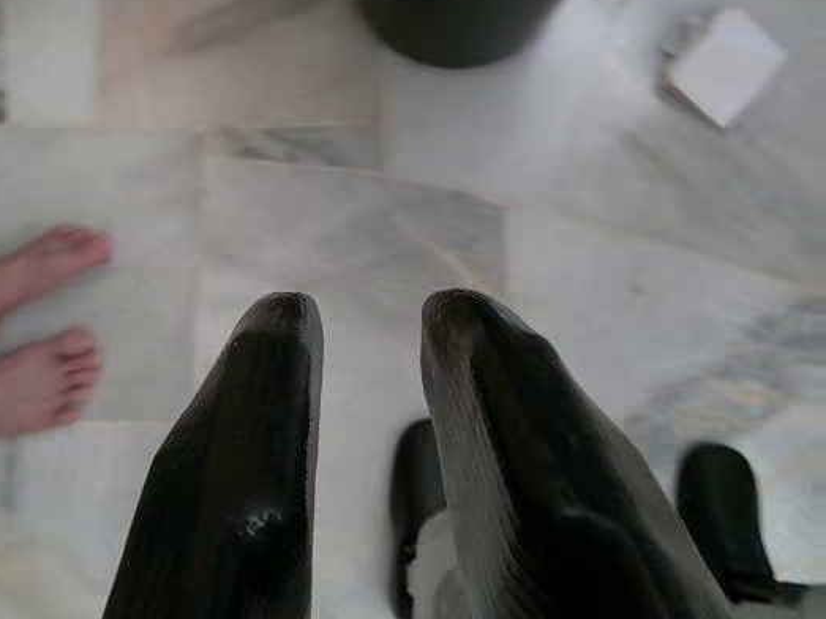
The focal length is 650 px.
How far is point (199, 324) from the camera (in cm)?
69.0
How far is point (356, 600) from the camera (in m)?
0.64
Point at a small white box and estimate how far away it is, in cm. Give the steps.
Location: (728, 62)
Edge pixels: (689, 103), (760, 29)
Apparent size = sqrt((760 - 689)^2 + (103 - 29)^2) = 103 px
Real size ≈ 11.1 cm
Distance = focal length * real size / apparent size = 650 * 11.1 / 103 = 70.0 cm
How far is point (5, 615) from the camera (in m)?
0.67
